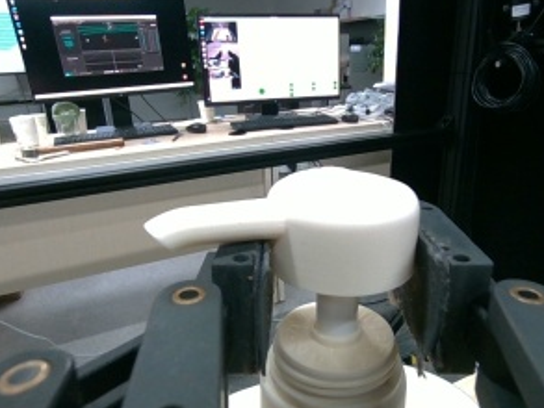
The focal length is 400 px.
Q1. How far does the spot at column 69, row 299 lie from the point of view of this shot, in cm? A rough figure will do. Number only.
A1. 192

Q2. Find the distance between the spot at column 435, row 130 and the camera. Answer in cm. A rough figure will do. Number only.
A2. 117

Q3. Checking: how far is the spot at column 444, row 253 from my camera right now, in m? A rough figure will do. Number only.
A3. 0.08

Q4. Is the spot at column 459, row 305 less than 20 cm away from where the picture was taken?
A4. yes

